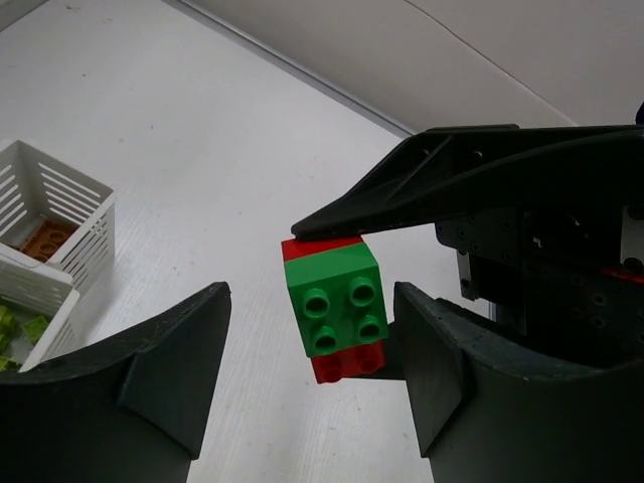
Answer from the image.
Query: Check whether the green brick at (334, 286) measures more than 0.012 m from side to side.
Result: yes
Query: Find the real distance, not the image one, between the green lego at (34, 327) and the green brick at (334, 286). Use metres.
Result: approx. 0.306 m
Query: Depth to the white slotted basket at (41, 190), please. Use metres.
Result: approx. 0.330 m
